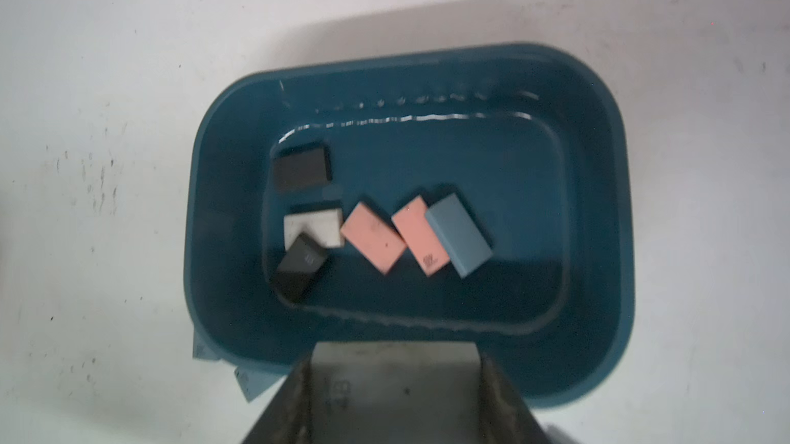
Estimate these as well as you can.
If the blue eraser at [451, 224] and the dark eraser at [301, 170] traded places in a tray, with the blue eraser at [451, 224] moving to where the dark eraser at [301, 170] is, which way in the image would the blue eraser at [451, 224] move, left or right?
left
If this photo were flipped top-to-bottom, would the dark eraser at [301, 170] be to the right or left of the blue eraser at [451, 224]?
left
